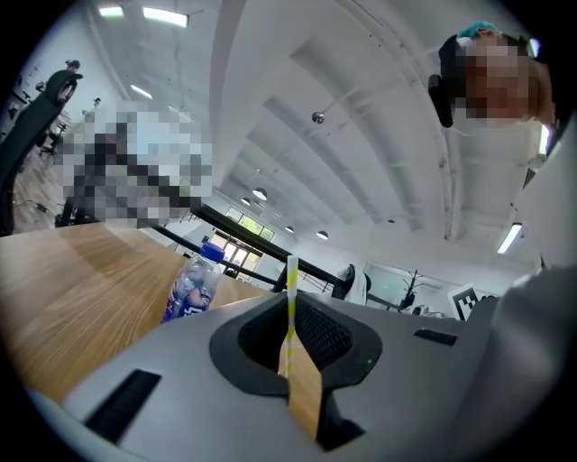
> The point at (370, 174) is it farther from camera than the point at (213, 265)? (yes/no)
Yes
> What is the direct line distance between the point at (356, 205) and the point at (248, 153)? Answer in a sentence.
I get 14.0 ft.
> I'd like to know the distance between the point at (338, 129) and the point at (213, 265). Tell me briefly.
~11.1 ft
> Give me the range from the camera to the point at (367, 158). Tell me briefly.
Approximately 9.0 ft.
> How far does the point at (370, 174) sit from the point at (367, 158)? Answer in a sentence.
I get 1.7 ft.
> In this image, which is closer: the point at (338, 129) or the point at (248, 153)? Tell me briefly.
the point at (338, 129)
